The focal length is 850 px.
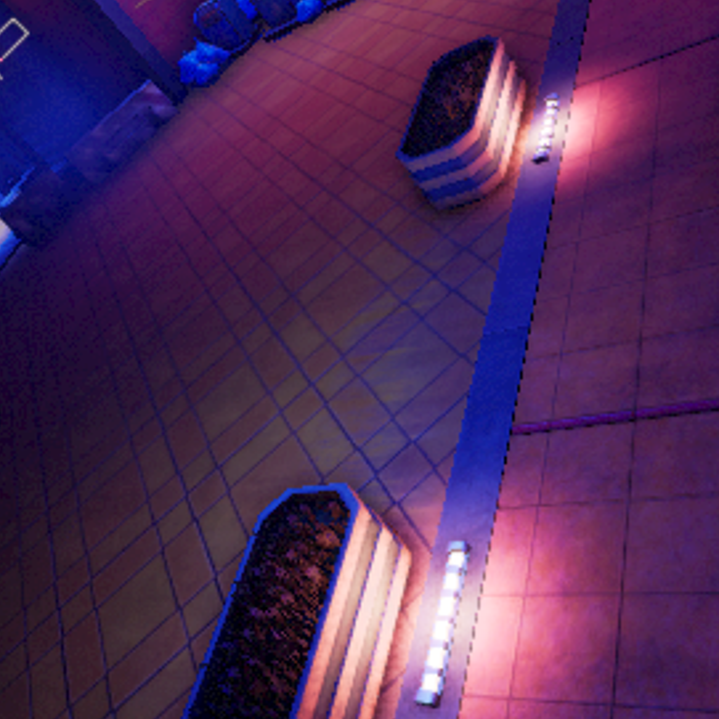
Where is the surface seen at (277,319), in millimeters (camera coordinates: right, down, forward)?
(-997, -525, 10459)

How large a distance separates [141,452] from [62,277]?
6.84 metres

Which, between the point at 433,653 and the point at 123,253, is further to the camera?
the point at 123,253

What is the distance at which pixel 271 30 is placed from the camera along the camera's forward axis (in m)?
18.2

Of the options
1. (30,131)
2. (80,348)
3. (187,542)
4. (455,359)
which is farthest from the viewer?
(30,131)

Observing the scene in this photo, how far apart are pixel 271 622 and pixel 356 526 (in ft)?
2.92

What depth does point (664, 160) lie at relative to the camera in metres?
8.18

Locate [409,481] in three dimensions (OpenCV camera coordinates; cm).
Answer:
(45, 103, 745)

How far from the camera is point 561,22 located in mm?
11158

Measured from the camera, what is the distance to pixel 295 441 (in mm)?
8713

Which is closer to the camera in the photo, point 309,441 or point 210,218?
point 309,441

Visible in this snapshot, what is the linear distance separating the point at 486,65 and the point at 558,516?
5.99 meters

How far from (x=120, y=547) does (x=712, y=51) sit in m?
8.29

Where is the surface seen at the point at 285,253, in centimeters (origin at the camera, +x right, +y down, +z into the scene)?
(-99, -147, 1145)

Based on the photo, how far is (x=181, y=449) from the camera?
983 cm

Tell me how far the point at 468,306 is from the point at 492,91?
9.21 ft

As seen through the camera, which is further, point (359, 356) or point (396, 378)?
point (359, 356)

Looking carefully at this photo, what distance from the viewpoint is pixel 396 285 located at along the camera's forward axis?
9.45 metres

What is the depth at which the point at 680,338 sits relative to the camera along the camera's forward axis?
6716 mm

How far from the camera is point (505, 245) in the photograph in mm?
8747

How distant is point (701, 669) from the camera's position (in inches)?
201

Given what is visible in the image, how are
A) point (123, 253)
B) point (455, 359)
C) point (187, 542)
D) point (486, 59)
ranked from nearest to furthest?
point (455, 359) → point (187, 542) → point (486, 59) → point (123, 253)

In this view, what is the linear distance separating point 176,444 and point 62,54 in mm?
12873
